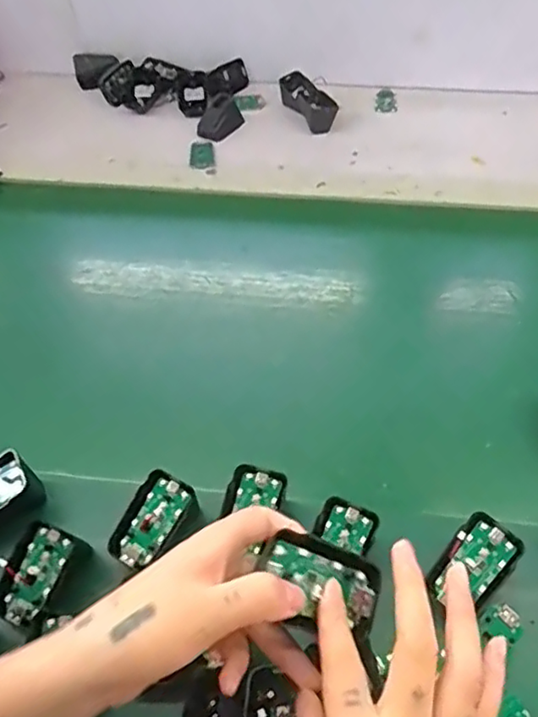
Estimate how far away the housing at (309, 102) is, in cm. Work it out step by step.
Opposite edges: (280, 78), (330, 128)
Actual size: about 10.2 cm
Size in pixels = sqrt((330 - 280)^2 + (128 - 78)^2) = 71 px
Focal length: about 590 px
Distance = focal length * actual size / size in pixels = 590 * 10.2 / 71 = 84.8 cm
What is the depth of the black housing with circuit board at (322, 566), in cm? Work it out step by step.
Opposite edges: (256, 569), (379, 596)
Actual size: about 6.6 cm
Size in pixels = sqrt((379 - 256)^2 + (596 - 569)^2) = 126 px
Distance = focal length * actual size / size in pixels = 590 * 6.6 / 126 = 30.9 cm
